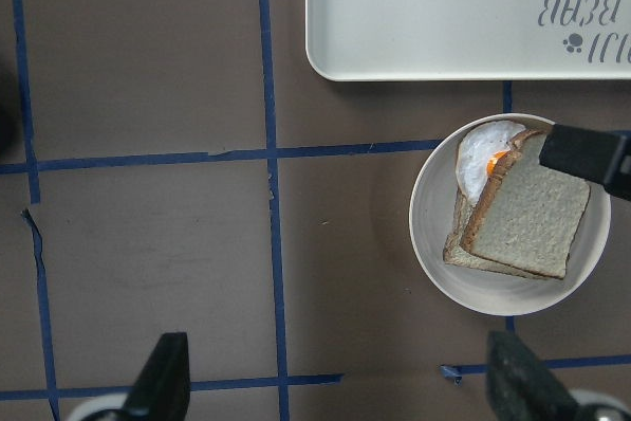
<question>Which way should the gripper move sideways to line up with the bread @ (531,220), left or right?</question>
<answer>right</answer>
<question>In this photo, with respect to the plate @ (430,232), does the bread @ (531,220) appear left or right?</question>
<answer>right</answer>
